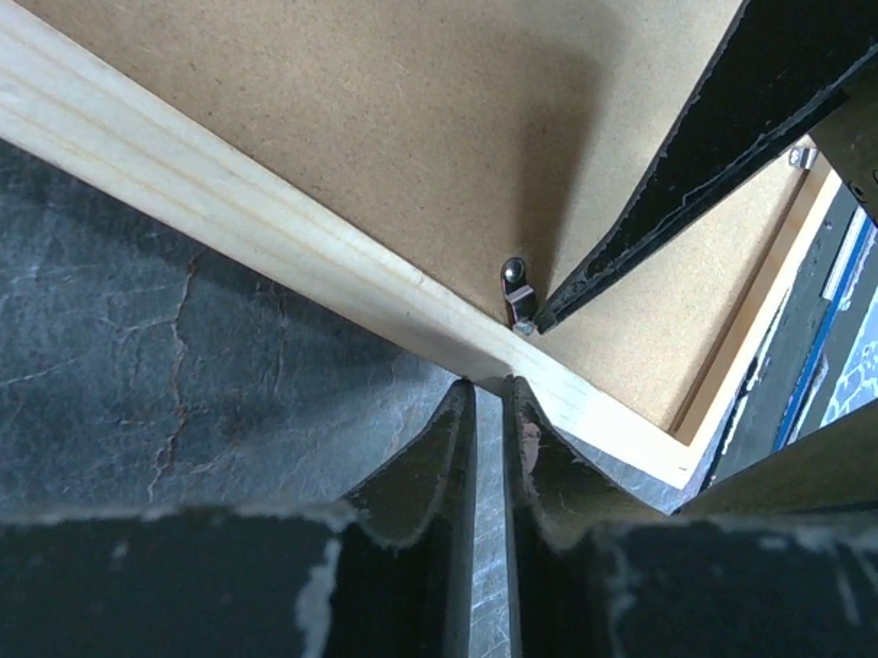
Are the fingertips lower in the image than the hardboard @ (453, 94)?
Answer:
yes
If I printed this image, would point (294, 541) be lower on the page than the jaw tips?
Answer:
yes
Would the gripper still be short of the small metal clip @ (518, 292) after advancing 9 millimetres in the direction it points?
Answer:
yes
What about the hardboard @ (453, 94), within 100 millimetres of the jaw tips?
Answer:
yes
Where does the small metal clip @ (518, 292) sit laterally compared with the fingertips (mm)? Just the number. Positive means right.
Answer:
+8
